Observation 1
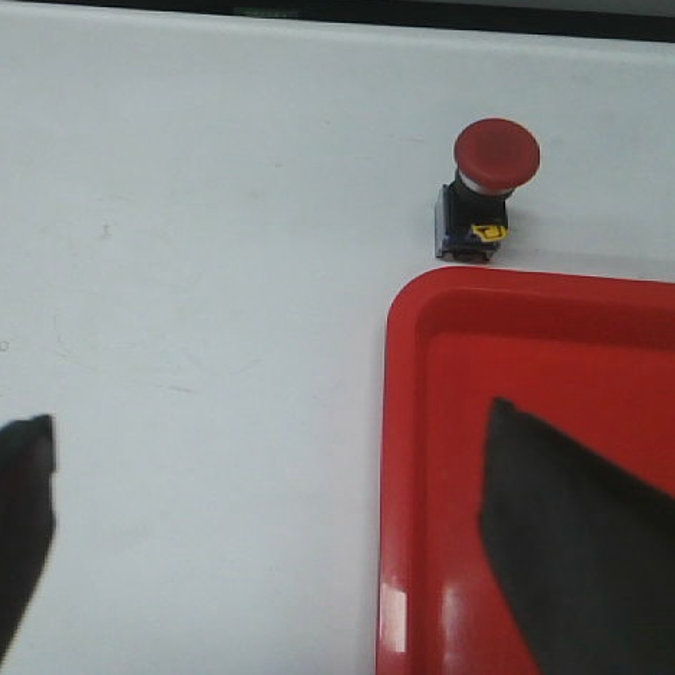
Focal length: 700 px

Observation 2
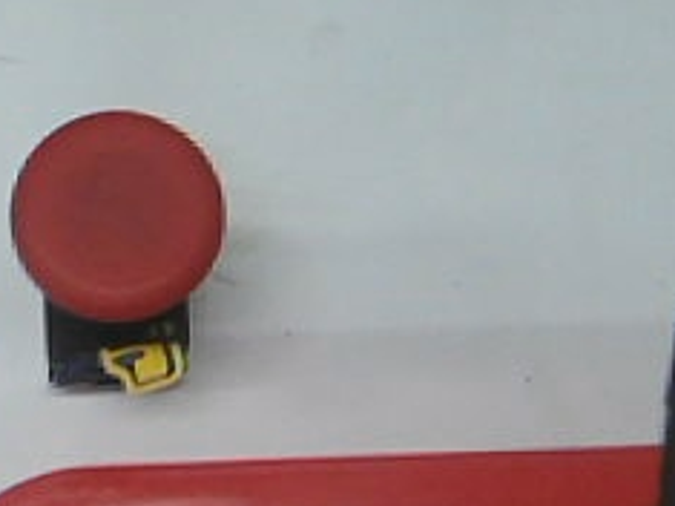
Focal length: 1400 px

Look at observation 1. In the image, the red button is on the right.
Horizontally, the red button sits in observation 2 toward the left.
